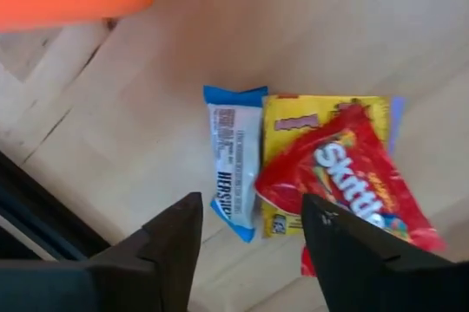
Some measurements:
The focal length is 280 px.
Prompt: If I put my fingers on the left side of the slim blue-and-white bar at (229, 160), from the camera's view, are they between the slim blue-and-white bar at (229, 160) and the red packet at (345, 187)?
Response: No.

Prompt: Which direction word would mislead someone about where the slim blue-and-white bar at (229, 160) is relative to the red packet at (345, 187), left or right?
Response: Right.

